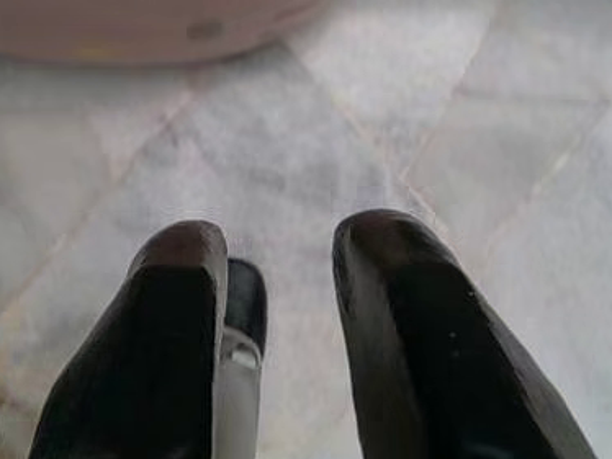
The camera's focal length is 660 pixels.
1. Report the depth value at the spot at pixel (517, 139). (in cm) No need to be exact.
67 cm
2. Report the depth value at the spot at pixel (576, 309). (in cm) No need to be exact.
68 cm
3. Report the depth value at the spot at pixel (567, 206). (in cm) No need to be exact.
67 cm
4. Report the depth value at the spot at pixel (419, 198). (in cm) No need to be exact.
66 cm
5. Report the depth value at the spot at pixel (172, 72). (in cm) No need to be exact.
64 cm
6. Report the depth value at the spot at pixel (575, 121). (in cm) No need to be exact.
67 cm
